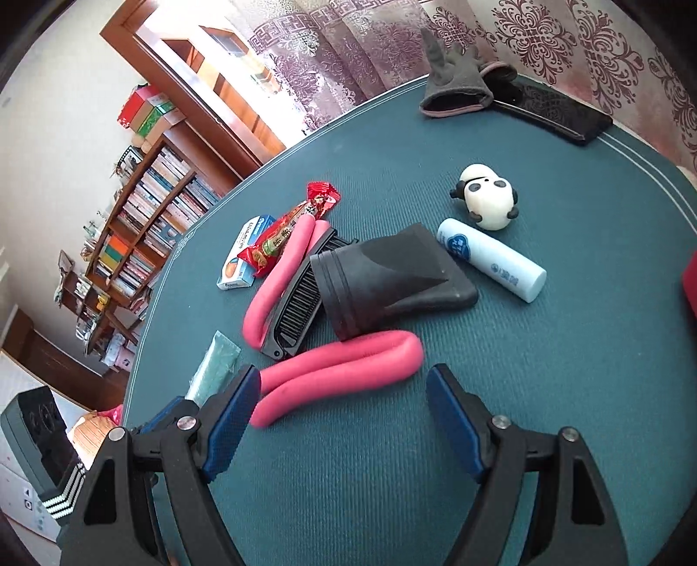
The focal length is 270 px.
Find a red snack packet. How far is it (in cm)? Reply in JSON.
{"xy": [262, 256], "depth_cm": 23.4}
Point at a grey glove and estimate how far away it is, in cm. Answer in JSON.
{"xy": [456, 87], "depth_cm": 19.6}
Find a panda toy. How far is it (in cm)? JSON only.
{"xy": [490, 197], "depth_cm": 12.5}
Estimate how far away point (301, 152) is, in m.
0.395
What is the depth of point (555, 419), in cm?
7.7
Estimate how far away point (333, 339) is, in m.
0.167
